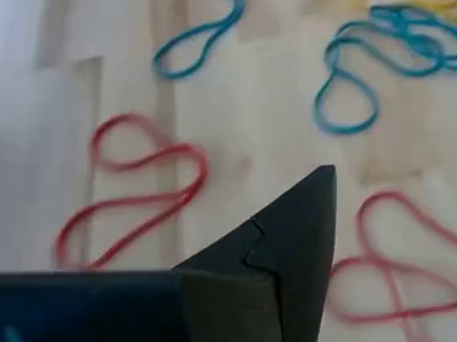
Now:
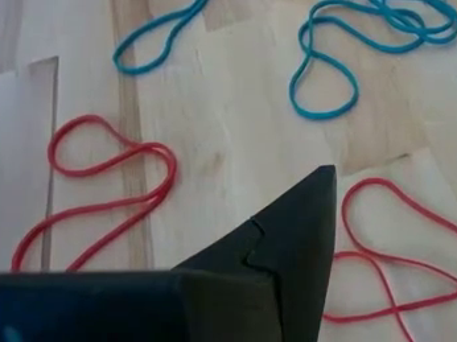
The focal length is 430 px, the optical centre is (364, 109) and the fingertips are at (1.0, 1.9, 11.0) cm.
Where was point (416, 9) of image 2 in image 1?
[436, 36]
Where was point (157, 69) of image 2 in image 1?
[193, 75]
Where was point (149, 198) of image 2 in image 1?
[182, 195]
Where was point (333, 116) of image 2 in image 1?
[353, 131]
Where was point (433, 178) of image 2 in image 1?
[443, 196]
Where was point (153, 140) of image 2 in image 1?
[187, 141]
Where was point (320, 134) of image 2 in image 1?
[340, 146]
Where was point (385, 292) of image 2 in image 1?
[394, 297]
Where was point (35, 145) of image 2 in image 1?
[76, 138]
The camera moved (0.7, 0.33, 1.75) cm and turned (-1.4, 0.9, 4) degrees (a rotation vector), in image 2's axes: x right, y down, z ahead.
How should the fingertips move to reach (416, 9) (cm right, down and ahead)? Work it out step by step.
In image 1: (436, 36)
Lens distortion: small
Without the rotation = (436, 36) rotated by (1.4, -0.9, -4) degrees = (424, 21)
Shift in y = 21 - 9 = 12 px
Pixels from centre = 21 - 109 = -88 px
Depth = (focal length · move down - pixels from centre · move ahead) / shift = (430 · 0.33 - (-88) · 1.75) / 12 = (141.9 - (-154)) / 12 = 295.9 / 12 = 24.7 cm
Right of the camera = (x - centre x) · depth / focal length = (416 - 364) · 24.7 / 430 = 3.0 cm
Down from the camera = (y - centre y) · depth / focal length = (9 - 109) · 24.7 / 430 = -5.7 cm
Offset = (right, down, depth) - fingertips = (3.0, -5.7, 24.7) - (1.0, 1.9, 11.0) = (2.0, -7.6, 13.7) cm
Between the fingers? no
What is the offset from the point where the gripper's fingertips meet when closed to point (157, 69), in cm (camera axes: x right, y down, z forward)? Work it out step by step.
In image 1: (193, 75)
Lens distortion: small
Without the rotation = (193, 75) rotated by (1.4, -0.9, -4) degrees = (182, 77)
Shift in x = 182 - 157 = 25 px
Pixels from centre = 182 - 364 = -182 px
Depth = (focal length · move right - pixels from centre · move ahead) / shift = (430 · 0.7 - (-182) · 1.75) / 25 = (301 - (-318.5)) / 25 = 619.5 / 25 = 24.8 cm
Right of the camera = (x - centre x) · depth / focal length = (157 - 364) · 24.8 / 430 = -11.9 cm
Down from the camera = (y - centre y) · depth / focal length = (69 - 109) · 24.8 / 430 = -2.3 cm
Offset = (right, down, depth) - fingertips = (-11.9, -2.3, 24.8) - (1.0, 1.9, 11.0) = (-12.9, -4.2, 13.8) cm
Between the fingers? no
